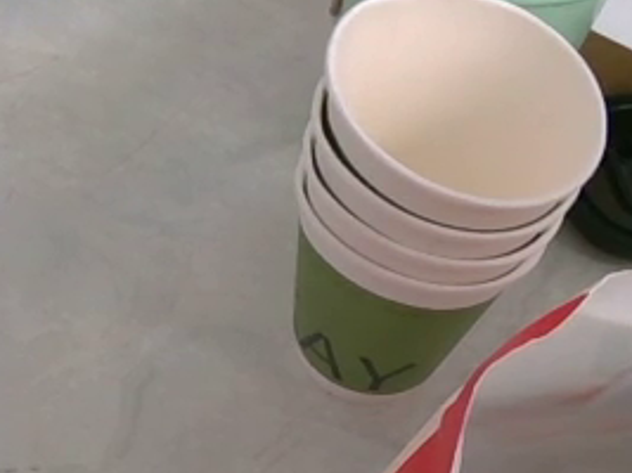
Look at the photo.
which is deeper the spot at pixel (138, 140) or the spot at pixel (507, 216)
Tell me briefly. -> Looks like the spot at pixel (138, 140).
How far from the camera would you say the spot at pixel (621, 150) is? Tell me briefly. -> Estimated at 476 millimetres.
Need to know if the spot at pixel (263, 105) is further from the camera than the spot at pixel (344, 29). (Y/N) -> Y
